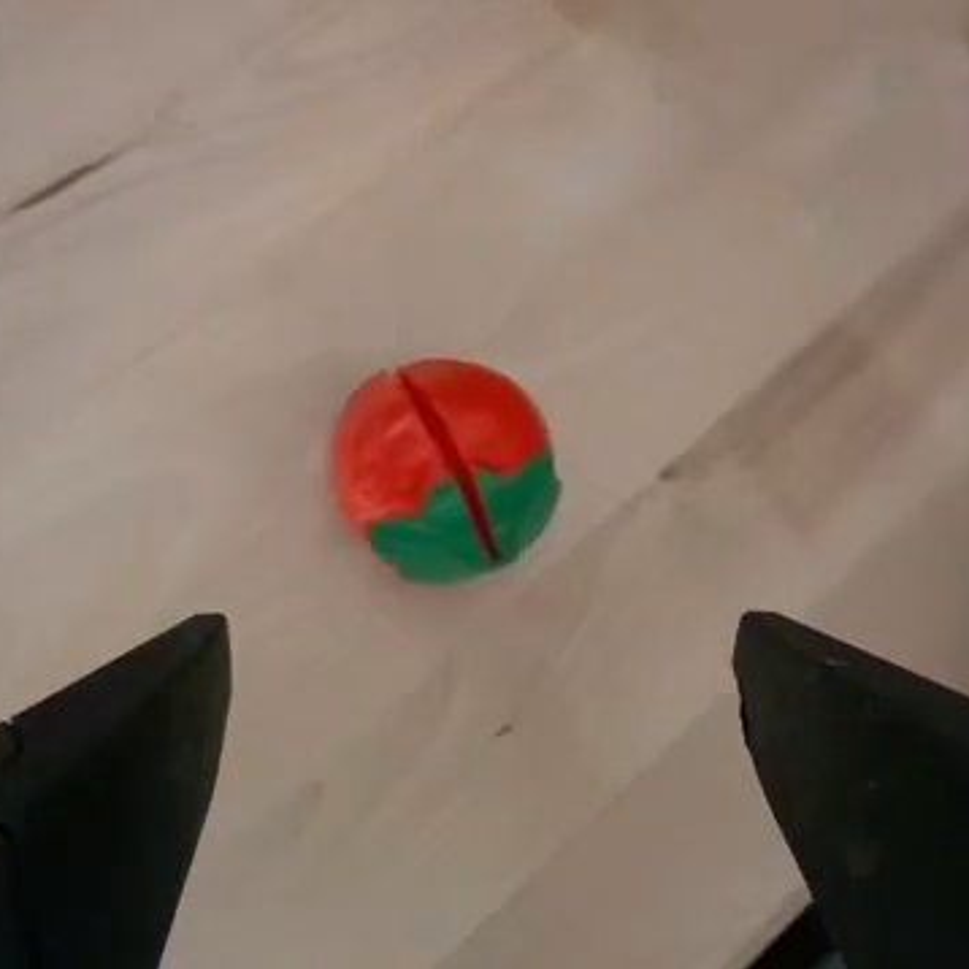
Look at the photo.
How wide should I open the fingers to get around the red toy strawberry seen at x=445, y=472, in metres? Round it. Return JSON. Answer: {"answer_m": 0.04}
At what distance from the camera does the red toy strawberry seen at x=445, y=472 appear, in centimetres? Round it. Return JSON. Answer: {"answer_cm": 16}
